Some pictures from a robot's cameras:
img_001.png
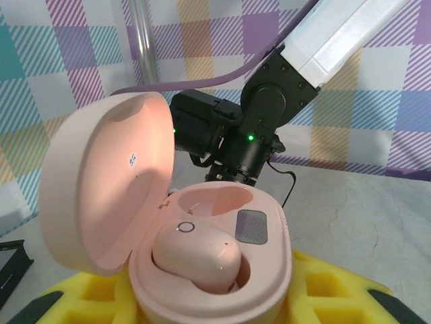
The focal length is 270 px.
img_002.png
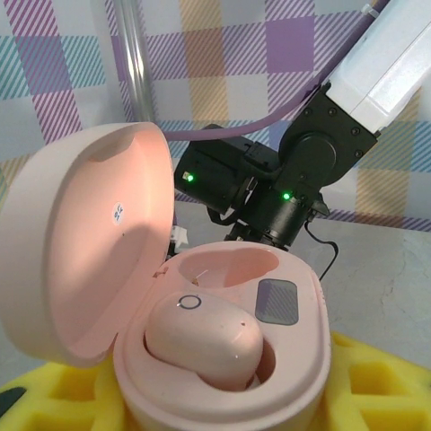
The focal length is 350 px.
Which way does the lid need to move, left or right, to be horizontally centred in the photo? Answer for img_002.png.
Right.
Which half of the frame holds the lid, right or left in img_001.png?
Left.
